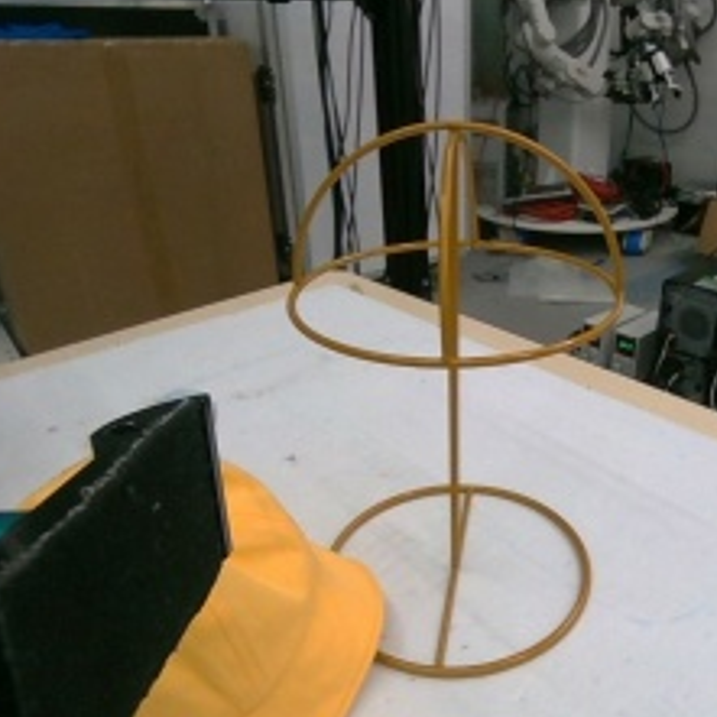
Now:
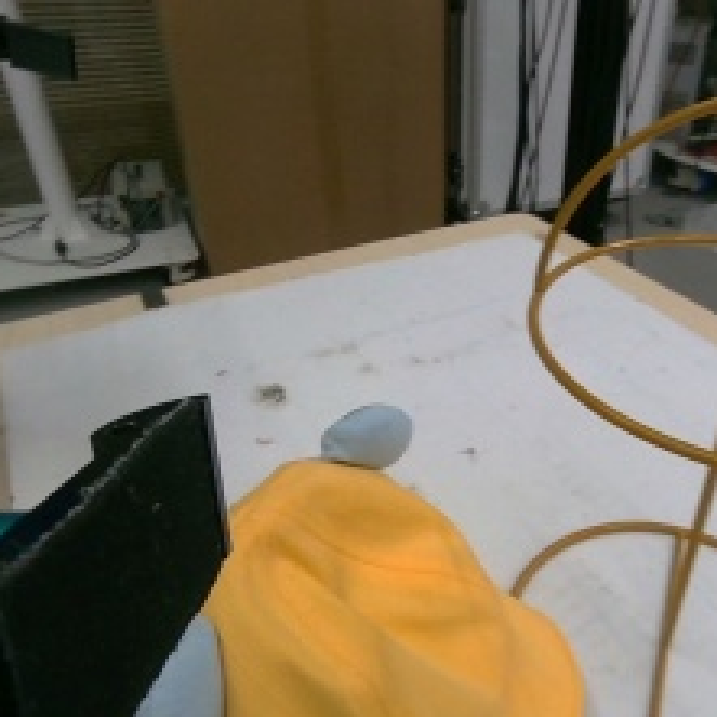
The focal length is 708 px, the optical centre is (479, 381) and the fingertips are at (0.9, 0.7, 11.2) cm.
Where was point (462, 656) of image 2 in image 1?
[271, 571]
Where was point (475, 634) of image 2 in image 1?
[283, 556]
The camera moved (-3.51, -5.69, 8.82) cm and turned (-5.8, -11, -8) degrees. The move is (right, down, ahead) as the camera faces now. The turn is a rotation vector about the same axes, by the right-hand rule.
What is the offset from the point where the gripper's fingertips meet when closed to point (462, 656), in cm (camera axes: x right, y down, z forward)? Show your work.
Same point in image 1: (271, 571)
Lens distortion: small
With the camera's turn undone = (271, 571) rotated by (5.8, 11, 8) degrees = (397, 471)
Parallax in y = 471 - 656 = -185 px
Pixels from centre = 471 - 381 = 90 px
Depth = (focal length · move down - pixels from centre · move ahead) / parallax = (708 · (-5.69) - 90 · 8.82) / (-185) = (-4028.52 - 793.8) / (-185) = -4822.32 / (-185) = 26.1 cm
Right of the camera = (x - centre x) · depth / focal length = (462 - 479) · 26.1 / 708 = -0.6 cm
Down from the camera = (y - centre y) · depth / focal length = (656 - 381) · 26.1 / 708 = 10.1 cm
From the fingertips = (right, down, depth) - fingertips = (-0.6, 10.1, 26.1) - (0.9, 0.7, 11.2) = (-1.5, 9.4, 14.9) cm
If I closed now, would that point be between the fingertips? no
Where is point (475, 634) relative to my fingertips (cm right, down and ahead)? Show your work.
Same point in image 1: (283, 556)
Lens distortion: small
With the camera's turn undone = (283, 556) rotated by (5.8, 11, 8) degrees = (409, 459)
Parallax in y = 459 - 634 = -175 px
Pixels from centre = 459 - 381 = 78 px
Depth = (focal length · move down - pixels from centre · move ahead) / parallax = (708 · (-5.69) - 78 · 8.82) / (-175) = (-4028.52 - 687.96) / (-175) = -4716.48 / (-175) = 27.0 cm
Right of the camera = (x - centre x) · depth / focal length = (475 - 479) · 27.0 / 708 = -0.2 cm
Down from the camera = (y - centre y) · depth / focal length = (634 - 381) · 27.0 / 708 = 9.6 cm
From the fingertips = (right, down, depth) - fingertips = (-0.2, 9.6, 27.0) - (0.9, 0.7, 11.2) = (-1.1, 8.9, 15.8) cm
If I closed now, would that point be between the fingertips? no
